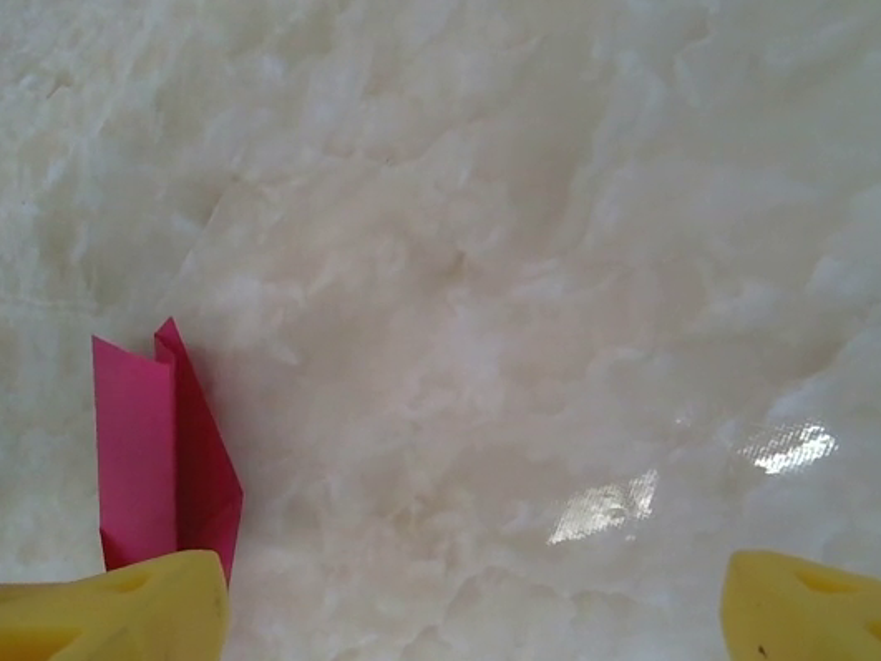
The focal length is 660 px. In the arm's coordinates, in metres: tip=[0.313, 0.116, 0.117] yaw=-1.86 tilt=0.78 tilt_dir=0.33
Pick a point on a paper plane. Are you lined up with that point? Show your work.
Paper plane: pixel (166, 445)
Where the gripper would land, going straight down: (660, 509)
Gap right in the image ≈ -0.182 m
Gap up in the image ≈ 0.018 m
Image right, in the arm's axes = (cos(yaw), sin(yaw)) = (cos(-1.86), sin(-1.86)) = (-0.285, -0.958)
Image up, in the arm's axes = (-sin(yaw), cos(yaw)) = (0.958, -0.285)
Move = gap right × image right + gap up × image up = -0.182 × (-0.285, -0.958) + 0.018 × (0.958, -0.285) = (0.069, 0.169) m
Target = tip + move = (0.313, 0.116) + (0.069, 0.169) = (0.382, 0.285) m
Length of the move = √(0.069² + 0.169²) = 0.183 m
Lined up (within 0.02 m)? 0.183 ≥ 0.02, so no
